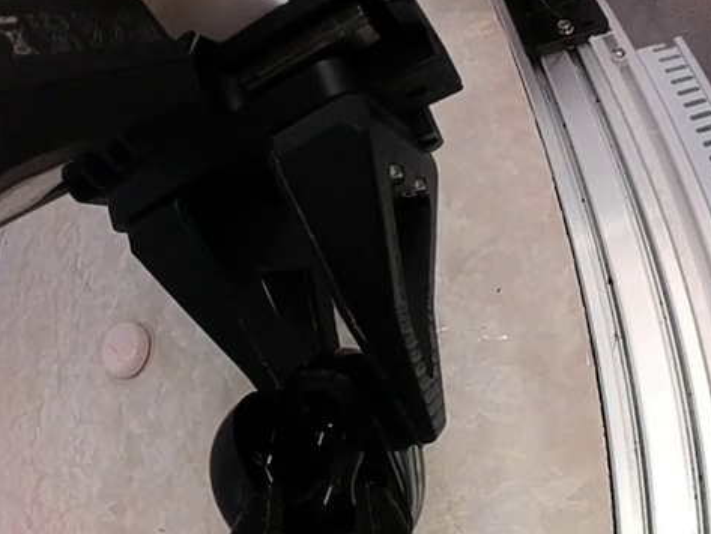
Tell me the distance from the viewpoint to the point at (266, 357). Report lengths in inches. I'd estimate 4.7 inches.
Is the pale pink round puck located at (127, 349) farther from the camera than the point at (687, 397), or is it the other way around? The pale pink round puck located at (127, 349) is further.
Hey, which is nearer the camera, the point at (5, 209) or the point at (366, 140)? The nearer one is the point at (5, 209).
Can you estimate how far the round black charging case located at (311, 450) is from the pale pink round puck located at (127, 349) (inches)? 13.6 inches or so.
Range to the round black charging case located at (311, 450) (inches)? Around 4.2 inches.
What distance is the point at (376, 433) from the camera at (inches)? Maybe 4.3 inches.
